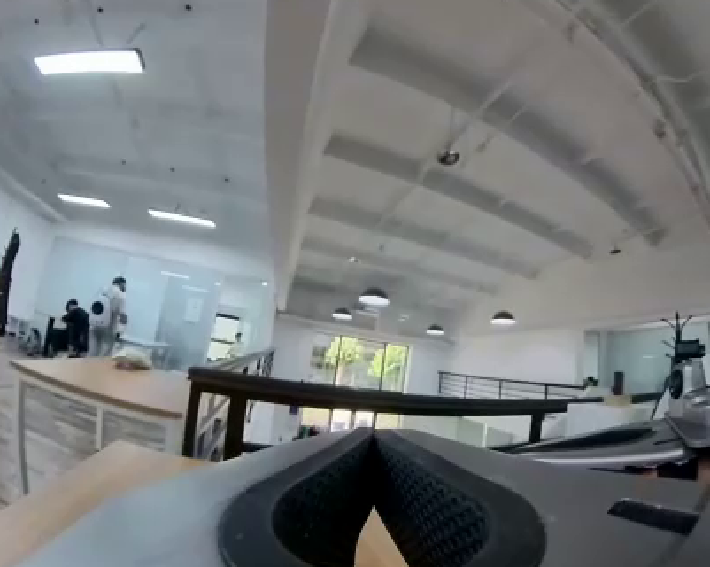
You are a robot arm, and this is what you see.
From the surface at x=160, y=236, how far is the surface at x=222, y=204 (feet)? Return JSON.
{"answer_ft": 4.8}
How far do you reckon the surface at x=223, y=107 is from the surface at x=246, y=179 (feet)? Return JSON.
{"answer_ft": 5.0}
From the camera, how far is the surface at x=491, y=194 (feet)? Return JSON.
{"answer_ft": 12.2}
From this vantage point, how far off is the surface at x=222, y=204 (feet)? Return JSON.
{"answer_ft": 16.9}
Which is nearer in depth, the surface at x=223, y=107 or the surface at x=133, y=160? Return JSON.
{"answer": "surface at x=223, y=107"}
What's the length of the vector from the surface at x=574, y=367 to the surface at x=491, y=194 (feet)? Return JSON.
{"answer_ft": 13.1}
